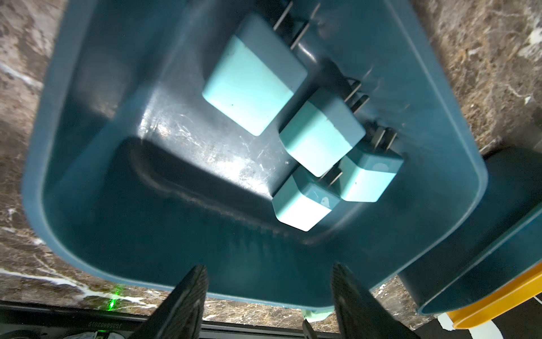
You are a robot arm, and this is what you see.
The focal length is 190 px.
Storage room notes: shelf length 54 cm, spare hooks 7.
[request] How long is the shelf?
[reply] 54 cm
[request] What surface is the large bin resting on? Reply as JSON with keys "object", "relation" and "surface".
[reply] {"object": "large bin", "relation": "on", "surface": "brown marbled surface"}
[request] Under 6 centimetres from my fingertips to the teal bin seen at x=87, y=88?
[reply] No.
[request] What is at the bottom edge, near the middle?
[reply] It is a pair of dark gripper fingers.
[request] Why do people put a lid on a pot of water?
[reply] A lid traps heat so the water boils faster.
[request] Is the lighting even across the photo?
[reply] No, bright glare and shadows
